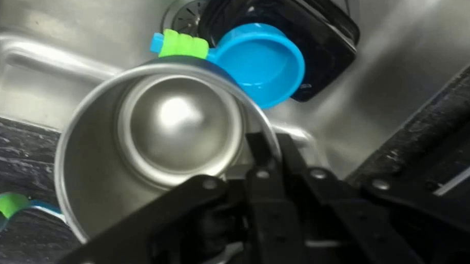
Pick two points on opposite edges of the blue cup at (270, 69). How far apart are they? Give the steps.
True span ≈ 11.6 cm
Endpoints: (228, 31), (295, 91)
Apparent span = √((295 − 228)² + (91 − 31)²) = 90 px
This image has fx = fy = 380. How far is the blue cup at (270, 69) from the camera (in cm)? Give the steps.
Depth = focal length × true span / apparent span = 380 × 11.6 / 90 = 49.0 cm
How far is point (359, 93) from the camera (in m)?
0.593
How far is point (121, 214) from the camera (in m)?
0.192
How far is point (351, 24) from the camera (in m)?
0.508
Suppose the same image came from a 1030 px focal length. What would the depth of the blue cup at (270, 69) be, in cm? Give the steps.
Depth = focal length × true span / apparent span = 1030 × 11.6 / 90 = 132.8 cm
